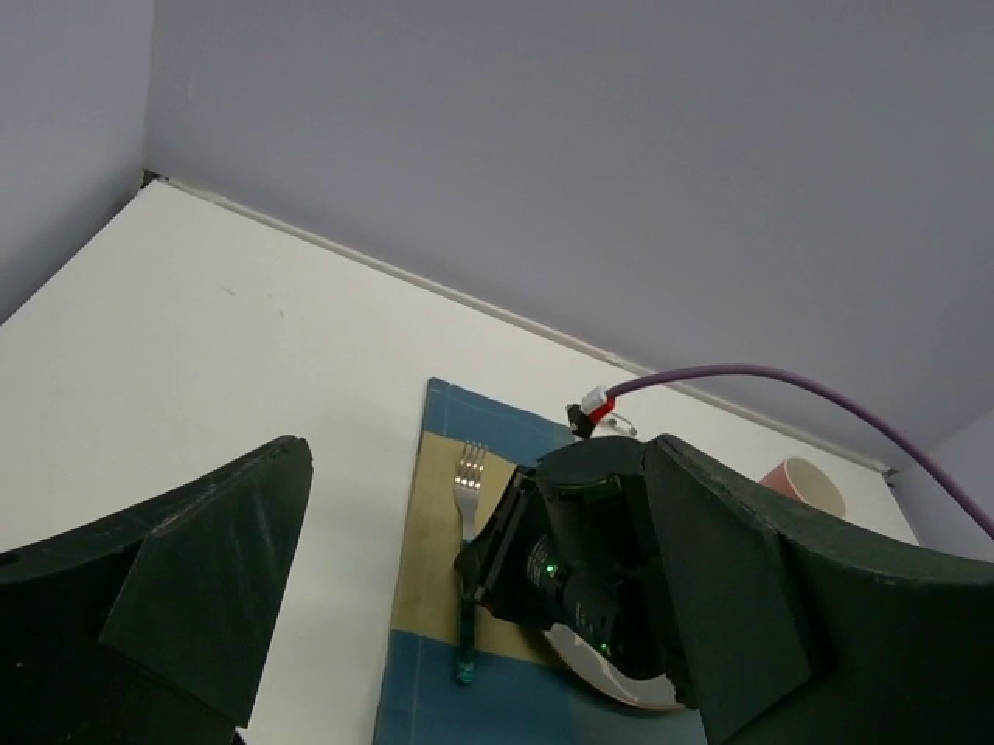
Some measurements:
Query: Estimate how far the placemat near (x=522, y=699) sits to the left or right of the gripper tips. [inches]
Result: 0.8 inches to the right
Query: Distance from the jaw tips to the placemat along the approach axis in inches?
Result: 0.6 inches
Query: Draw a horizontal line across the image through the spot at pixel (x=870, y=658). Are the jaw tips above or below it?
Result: above
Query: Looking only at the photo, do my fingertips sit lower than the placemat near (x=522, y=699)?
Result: no
